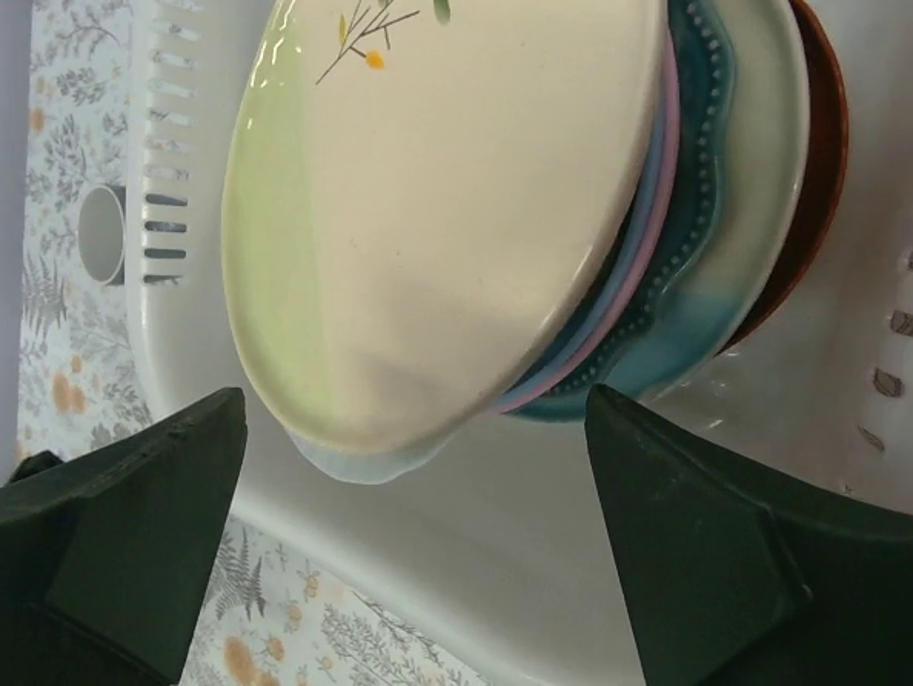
Project the fingertip-to-blue plate at pixel [706, 56] vector onto the approach axis: how long is it, in cm? Tell me briefly.
=> 9.0 cm.
Does reaching the blue plate at pixel [706, 56] mean moving the hand left or right? Tell me briefly.
=> My answer: right.
fingertips to the cream-green plate at pixel [443, 133], forward component along the gripper's pointing direction only, in cm? Tell me briefly.
=> Approx. 6.9 cm.
